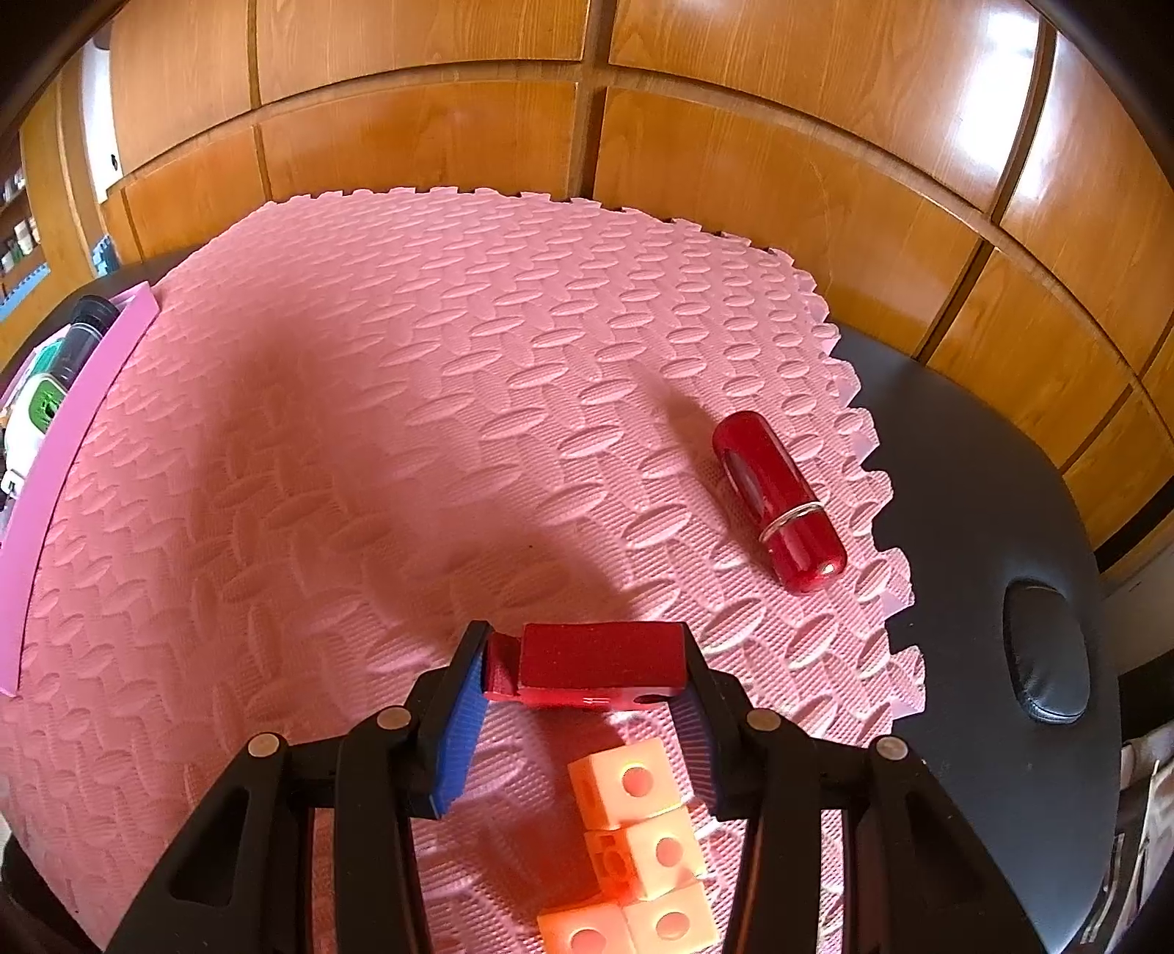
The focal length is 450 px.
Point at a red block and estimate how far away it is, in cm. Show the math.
Pixel: (572, 664)
Endpoints: (519, 667), (685, 664)
Size in pixels = sqrt((685 - 519)**2 + (667 - 664)**2) = 166 px
True size ~ 3.6 cm
Depth = focal length * true size / size in pixels = 450 * 3.6 / 166 = 9.8 cm
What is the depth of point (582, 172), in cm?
31.7
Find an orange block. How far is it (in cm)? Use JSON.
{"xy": [621, 787], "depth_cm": 8.9}
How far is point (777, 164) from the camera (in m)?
0.265
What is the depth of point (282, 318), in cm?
20.4
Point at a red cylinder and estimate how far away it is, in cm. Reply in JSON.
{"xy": [797, 531], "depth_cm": 13.5}
